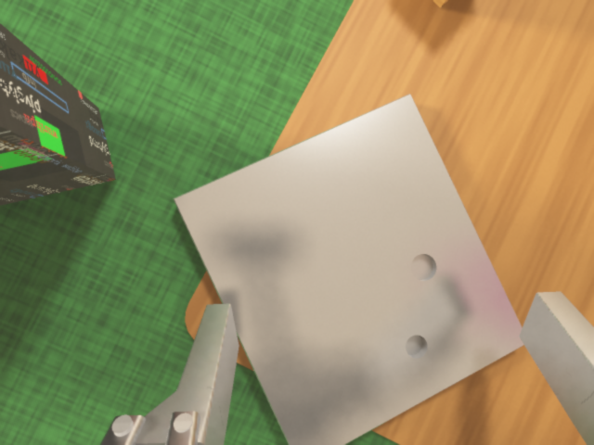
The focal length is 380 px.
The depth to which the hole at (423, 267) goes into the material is 0.4cm.
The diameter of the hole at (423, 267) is 1.1cm.
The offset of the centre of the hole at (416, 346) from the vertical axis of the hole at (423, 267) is 3.3cm.
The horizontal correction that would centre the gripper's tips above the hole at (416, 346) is 2.7cm.
